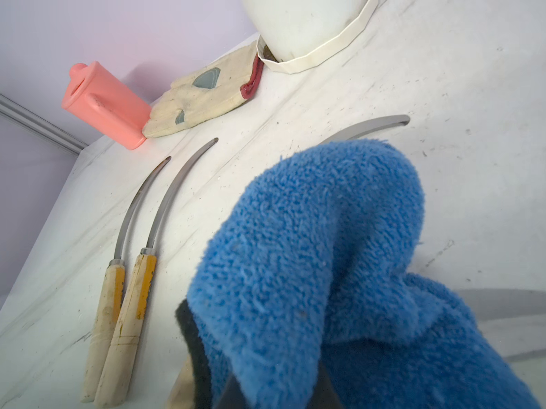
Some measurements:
The blurry grey curve located at (519, 301) or pixel (231, 24): which one is nearer the camera?
the blurry grey curve located at (519, 301)
Pixel (308, 41) or pixel (485, 88): which one is nearer the camera?
pixel (485, 88)
Pixel (341, 189) or pixel (152, 387): which one is nearer the camera?
pixel (341, 189)
